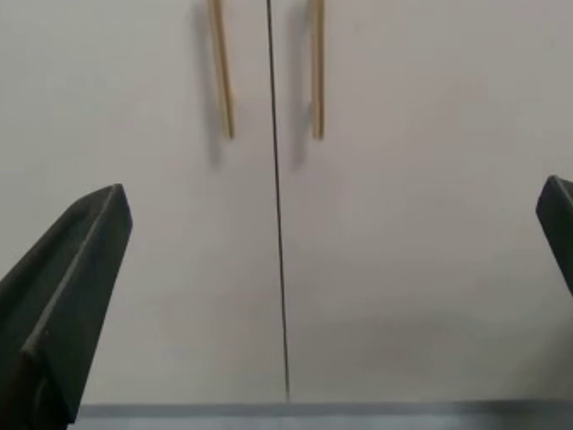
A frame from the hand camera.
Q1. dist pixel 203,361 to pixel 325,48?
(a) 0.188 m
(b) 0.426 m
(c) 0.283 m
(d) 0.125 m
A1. (b) 0.426 m

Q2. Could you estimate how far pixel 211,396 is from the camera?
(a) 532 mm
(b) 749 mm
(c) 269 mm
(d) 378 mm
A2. (b) 749 mm

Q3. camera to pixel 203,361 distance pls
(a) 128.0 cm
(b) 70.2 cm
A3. (b) 70.2 cm

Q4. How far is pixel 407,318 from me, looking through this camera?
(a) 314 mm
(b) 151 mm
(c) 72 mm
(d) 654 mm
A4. (d) 654 mm

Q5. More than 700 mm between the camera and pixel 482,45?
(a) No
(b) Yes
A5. (a) No

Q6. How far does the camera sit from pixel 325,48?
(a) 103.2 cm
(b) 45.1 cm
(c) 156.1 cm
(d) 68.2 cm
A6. (b) 45.1 cm

